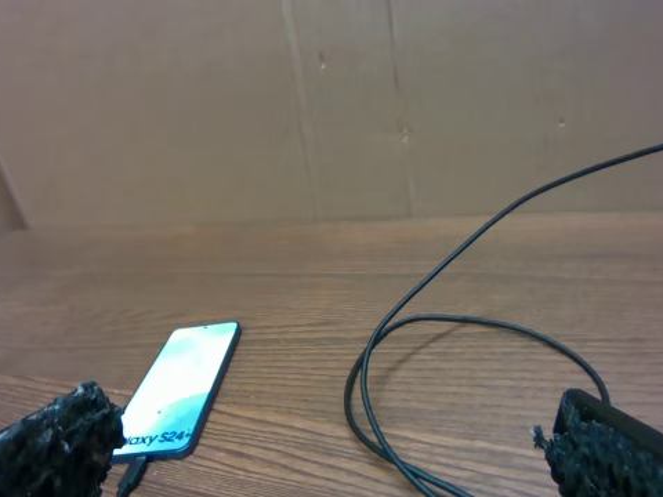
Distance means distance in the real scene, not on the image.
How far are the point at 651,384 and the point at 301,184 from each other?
1.651 ft

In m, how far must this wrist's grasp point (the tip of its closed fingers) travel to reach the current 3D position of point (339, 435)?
0.24

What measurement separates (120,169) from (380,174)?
477 millimetres

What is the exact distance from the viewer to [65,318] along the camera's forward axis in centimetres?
56.0

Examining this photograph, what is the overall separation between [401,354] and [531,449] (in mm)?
128

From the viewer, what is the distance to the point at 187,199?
0.78 metres

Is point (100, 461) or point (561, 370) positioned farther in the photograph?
point (561, 370)

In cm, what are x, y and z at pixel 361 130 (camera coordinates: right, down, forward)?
(4.1, -16.3, 61.6)

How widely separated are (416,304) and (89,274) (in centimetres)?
50.5

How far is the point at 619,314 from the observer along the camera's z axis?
0.37 meters

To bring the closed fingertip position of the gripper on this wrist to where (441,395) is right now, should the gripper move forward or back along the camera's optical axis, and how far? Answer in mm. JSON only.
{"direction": "forward", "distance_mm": 238}

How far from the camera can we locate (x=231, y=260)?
625 mm

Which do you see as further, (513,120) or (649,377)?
(513,120)

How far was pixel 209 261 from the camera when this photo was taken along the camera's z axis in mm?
634

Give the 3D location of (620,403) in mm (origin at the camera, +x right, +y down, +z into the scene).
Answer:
(194, 104, 295)

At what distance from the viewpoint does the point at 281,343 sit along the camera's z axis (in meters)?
0.43

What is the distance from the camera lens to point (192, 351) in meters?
0.43

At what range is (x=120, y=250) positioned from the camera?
74.4cm

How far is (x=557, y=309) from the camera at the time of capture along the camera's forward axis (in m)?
0.40

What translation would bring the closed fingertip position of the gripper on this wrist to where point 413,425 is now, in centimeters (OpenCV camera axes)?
(5.6, 9.0, 21.8)

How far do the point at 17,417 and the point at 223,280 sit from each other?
9.74 inches

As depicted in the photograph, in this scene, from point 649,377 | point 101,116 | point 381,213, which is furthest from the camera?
point 101,116

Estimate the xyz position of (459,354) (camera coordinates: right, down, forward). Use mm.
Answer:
(106, 87, 369)

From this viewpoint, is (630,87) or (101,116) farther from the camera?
(101,116)

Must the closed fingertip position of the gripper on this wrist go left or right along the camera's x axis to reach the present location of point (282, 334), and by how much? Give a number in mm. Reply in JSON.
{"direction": "left", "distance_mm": 49}

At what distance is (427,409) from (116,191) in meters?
0.72

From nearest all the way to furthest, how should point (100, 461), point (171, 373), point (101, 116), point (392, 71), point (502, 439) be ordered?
point (100, 461)
point (502, 439)
point (171, 373)
point (392, 71)
point (101, 116)
